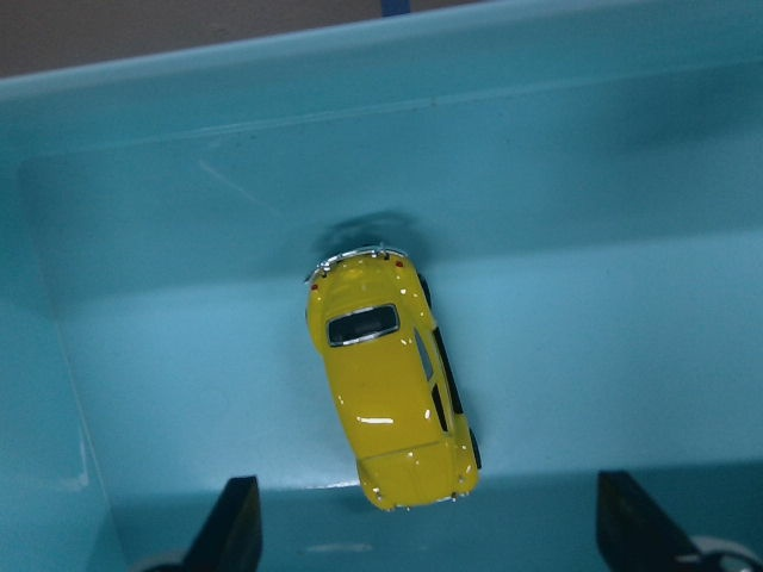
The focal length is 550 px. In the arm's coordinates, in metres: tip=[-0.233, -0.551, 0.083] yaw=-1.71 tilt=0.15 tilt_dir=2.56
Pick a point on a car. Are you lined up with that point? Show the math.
Car: pixel (374, 333)
Going straight down, the gripper lands at: (425, 420)
Error right in the picture ≈ -0.018 m
Error up in the picture ≈ 0.034 m
Picture right, in the arm's axes = (cos(yaw), sin(yaw)) = (cos(-1.71), sin(-1.71)) = (-0.139, -0.990)
Picture up, in the arm's axes = (-sin(yaw), cos(yaw)) = (0.990, -0.139)
Move = error right × picture right + error up × picture up = -0.018 × (-0.139, -0.990) + 0.034 × (0.990, -0.139) = (0.036, 0.013) m
New position = tip + move = (-0.233, -0.551) + (0.036, 0.013) = (-0.197, -0.538) m
Length of the move = √(0.036² + 0.013²) = 0.038 m
Lined up (within 0.02 m)? 0.038 ≥ 0.02, so no
